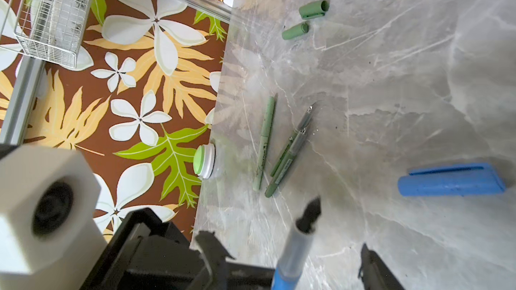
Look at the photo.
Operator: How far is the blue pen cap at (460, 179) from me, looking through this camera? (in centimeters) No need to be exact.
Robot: It's about 14 centimeters away.
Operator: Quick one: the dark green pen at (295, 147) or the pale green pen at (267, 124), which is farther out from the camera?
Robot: It's the pale green pen.
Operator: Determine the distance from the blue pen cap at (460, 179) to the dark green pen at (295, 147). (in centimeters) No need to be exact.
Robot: ~18 centimeters
